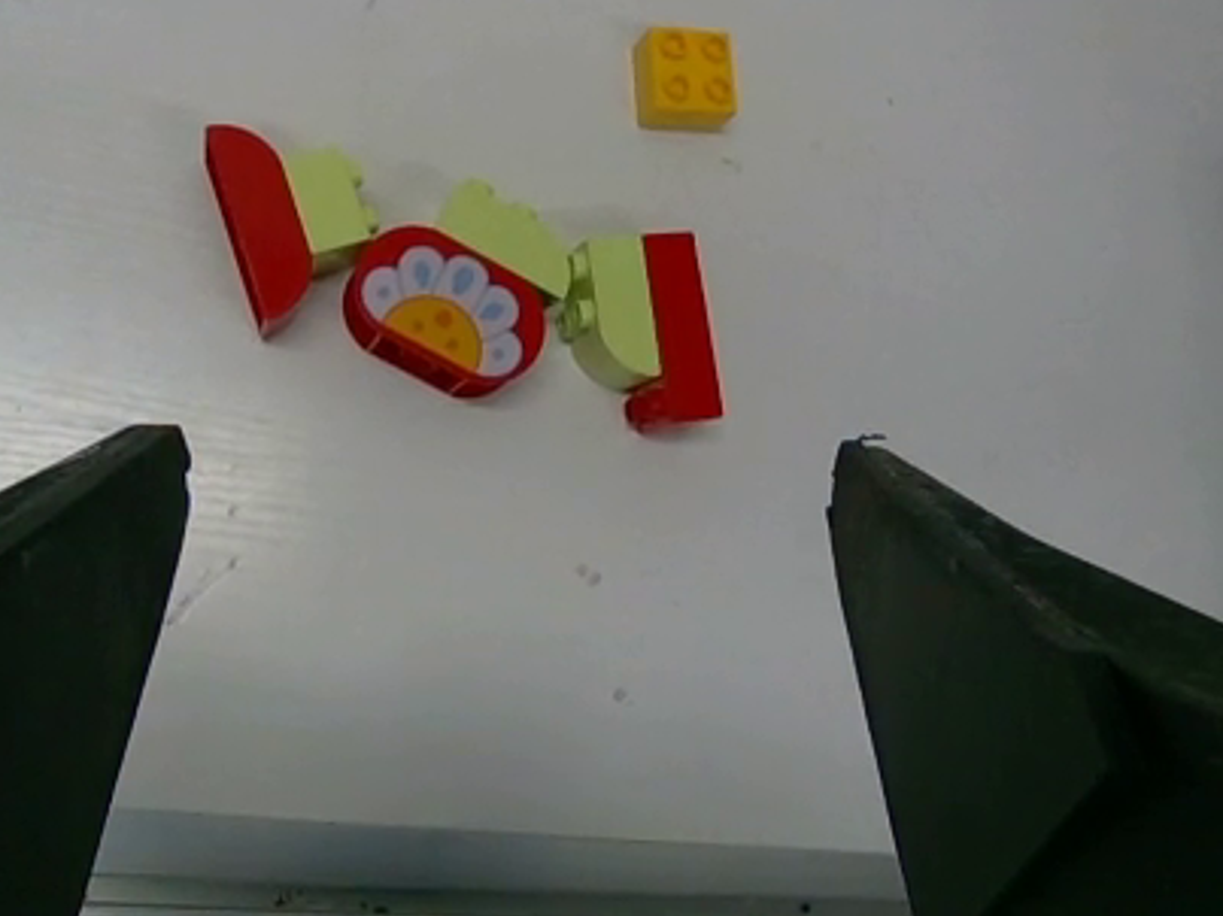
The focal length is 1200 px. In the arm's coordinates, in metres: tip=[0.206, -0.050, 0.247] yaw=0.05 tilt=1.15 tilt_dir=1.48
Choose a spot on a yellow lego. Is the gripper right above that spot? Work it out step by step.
Yellow lego: at (687, 83)
Where the gripper would land: (304, 559)
Gap right in the image ≈ 0.121 m
Gap up in the image ≈ 0.166 m
Image right, in the arm's axes = (cos(yaw), sin(yaw)) = (cos(0.05), sin(0.05)) = (0.999, 0.050)
Image up, in the arm's axes = (-sin(yaw), cos(yaw)) = (-0.050, 0.999)
Move = gap right × image right + gap up × image up = 0.121 × (0.999, 0.050) + 0.166 × (-0.050, 0.999) = (0.113, 0.172) m
Goal = tip + move = (0.206, -0.050) + (0.113, 0.172) = (0.319, 0.122) m
Length of the move = √(0.113² + 0.172²) = 0.206 m
Lined up (within 0.02 m)? 0.206 ≥ 0.02, so no
